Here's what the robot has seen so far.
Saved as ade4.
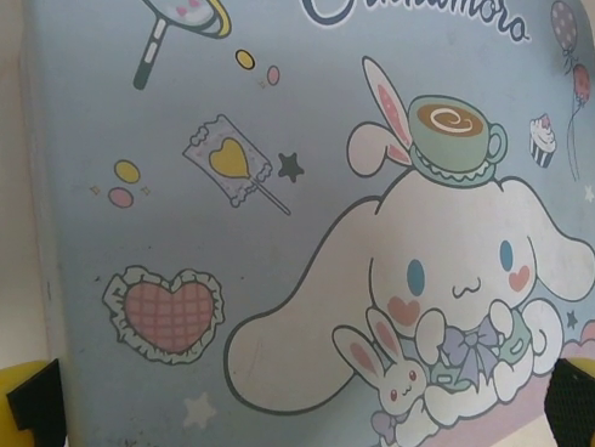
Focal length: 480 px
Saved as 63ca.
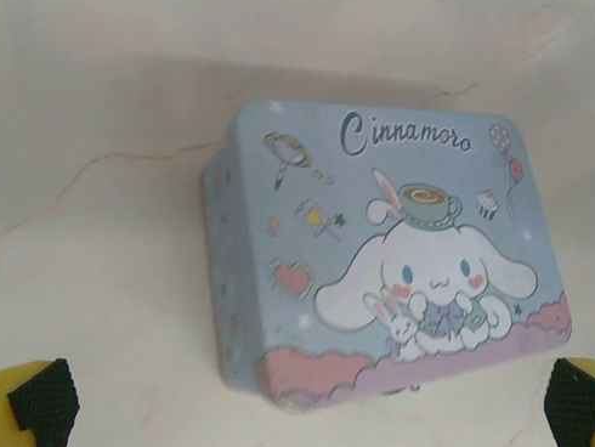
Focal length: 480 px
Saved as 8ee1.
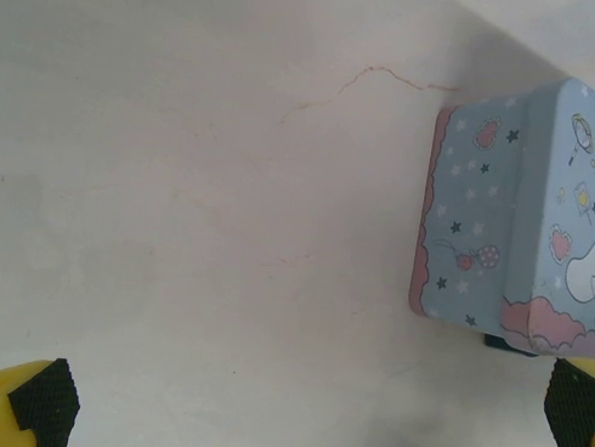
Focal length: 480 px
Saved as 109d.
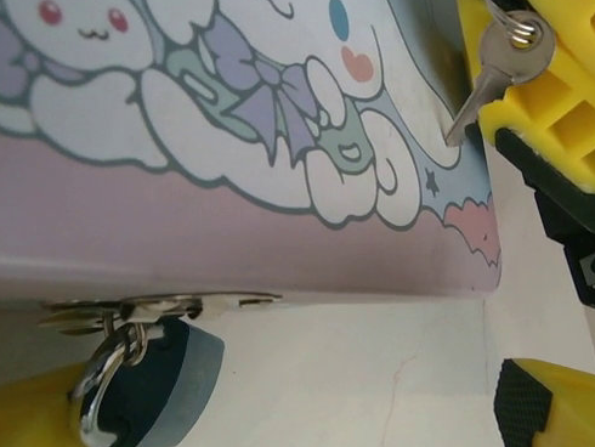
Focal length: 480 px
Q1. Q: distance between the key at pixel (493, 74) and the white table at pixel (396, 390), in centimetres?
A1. ~15.0 cm

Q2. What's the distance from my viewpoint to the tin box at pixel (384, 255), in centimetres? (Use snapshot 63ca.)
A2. It's 21.2 cm away.

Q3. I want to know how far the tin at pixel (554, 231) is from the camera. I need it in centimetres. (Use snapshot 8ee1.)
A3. Maybe 21.2 cm.

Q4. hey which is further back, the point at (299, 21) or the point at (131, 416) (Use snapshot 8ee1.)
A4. The farther one is the point at (299, 21).

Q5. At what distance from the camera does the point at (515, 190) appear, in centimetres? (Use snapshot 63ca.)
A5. The depth is 25.8 cm.

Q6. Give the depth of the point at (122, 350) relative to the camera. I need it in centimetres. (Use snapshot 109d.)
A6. Depth: 8.2 cm.

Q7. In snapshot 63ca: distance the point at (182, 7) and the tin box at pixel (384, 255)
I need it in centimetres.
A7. I'd say 19.6 cm.

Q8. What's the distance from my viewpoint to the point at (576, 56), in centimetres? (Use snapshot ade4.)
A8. The depth is 14.9 cm.

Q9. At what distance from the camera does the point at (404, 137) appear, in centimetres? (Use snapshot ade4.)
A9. That's 10.9 cm.

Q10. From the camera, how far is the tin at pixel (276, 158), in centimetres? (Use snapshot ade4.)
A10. It's roughly 9.1 cm from the lens.

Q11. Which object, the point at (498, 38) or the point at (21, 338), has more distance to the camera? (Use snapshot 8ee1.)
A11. The point at (498, 38) is the farther one.

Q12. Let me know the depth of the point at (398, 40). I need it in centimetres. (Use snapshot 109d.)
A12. It's 9.6 cm away.

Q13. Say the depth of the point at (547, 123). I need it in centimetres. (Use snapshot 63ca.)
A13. The camera is 40.6 cm from the point at (547, 123).

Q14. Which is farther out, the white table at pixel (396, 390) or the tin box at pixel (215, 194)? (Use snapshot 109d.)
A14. Farther: the white table

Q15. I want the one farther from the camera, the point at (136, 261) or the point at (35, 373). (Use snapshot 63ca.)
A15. I think the point at (136, 261).

